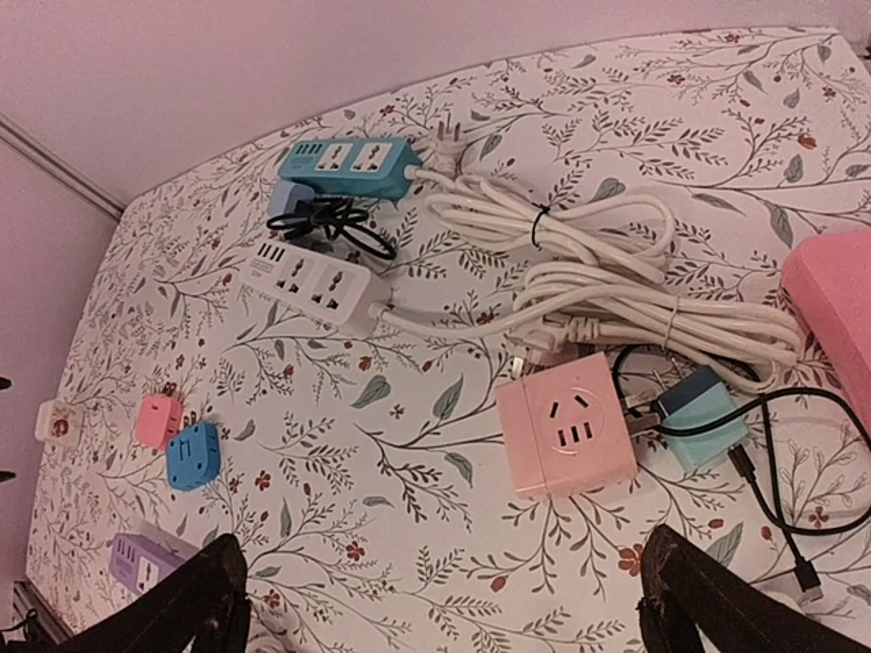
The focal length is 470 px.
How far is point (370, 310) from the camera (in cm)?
34.2
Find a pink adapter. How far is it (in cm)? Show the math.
Pixel: (561, 414)
Edge pixels: (505, 446), (622, 413)
Apparent size = sqrt((622 - 505)**2 + (446 - 413)**2) = 122 px
Physical size ~ 5.7 cm
Distance from the camera = focal length * physical size / apparent size = 470 * 5.7 / 122 = 22.0 cm
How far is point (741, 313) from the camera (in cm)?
21.1
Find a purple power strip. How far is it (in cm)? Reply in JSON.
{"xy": [140, 563], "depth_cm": 32.7}
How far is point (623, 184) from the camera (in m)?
0.313
